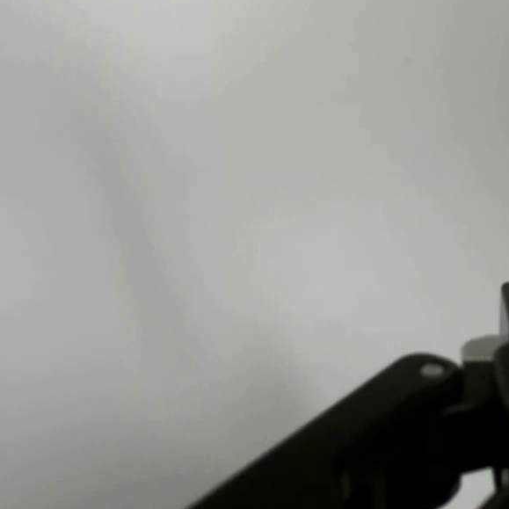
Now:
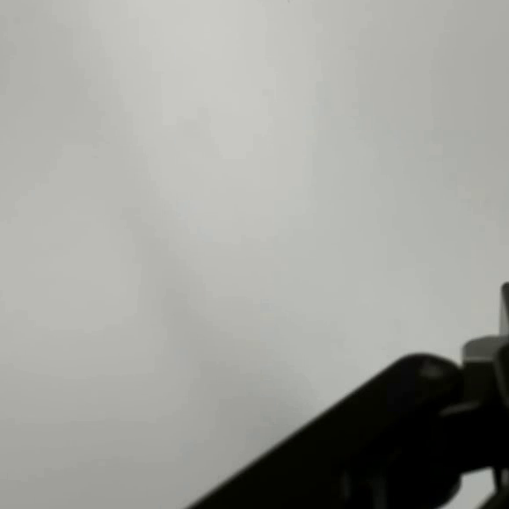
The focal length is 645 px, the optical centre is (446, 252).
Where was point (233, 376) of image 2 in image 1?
[117, 231]
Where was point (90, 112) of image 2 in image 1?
out of view
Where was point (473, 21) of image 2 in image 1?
out of view
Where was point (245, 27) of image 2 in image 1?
out of view
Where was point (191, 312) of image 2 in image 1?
[67, 159]
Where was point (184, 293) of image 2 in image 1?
[59, 137]
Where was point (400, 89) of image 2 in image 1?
out of view
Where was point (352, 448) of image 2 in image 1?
on the gripper
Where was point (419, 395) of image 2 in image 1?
on the gripper
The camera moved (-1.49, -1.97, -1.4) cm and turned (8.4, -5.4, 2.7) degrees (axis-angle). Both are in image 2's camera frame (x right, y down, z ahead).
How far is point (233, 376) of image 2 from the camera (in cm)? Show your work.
Same point in image 1: (117, 231)
Lens distortion: small
With the camera's turn undone = (117, 231) rotated by (-8.4, 5.4, -2.7) degrees = (190, 338)
Parallax in x = 190 − 233 = -43 px
Pixels from centre = 190 − 446 = -256 px
Depth = (focal length × move right − pixels from centre × move ahead) ÷ parallax = (645 × (-1.49) − (-256) × (-1.4)) ÷ (-43) = (-961.05 − 358.4) ÷ (-43) = -1319.45 ÷ (-43) = 30.7 cm
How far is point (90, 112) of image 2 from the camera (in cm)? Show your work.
Same point in image 1: out of view, so can't triangulate
Depth ≈ 33.1 cm
